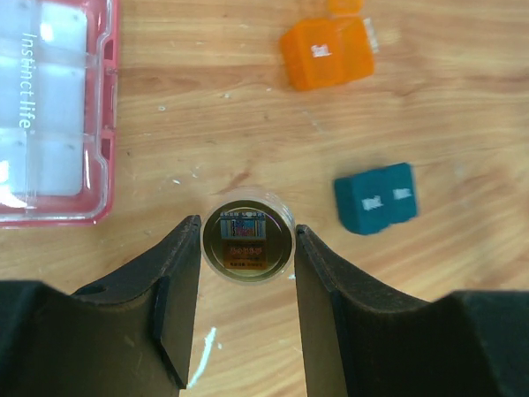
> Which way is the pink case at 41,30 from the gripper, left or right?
left
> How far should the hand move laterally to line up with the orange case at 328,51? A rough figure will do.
4 cm right
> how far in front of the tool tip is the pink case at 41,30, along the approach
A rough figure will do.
approx. 7 cm
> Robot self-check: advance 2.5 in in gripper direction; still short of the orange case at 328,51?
yep
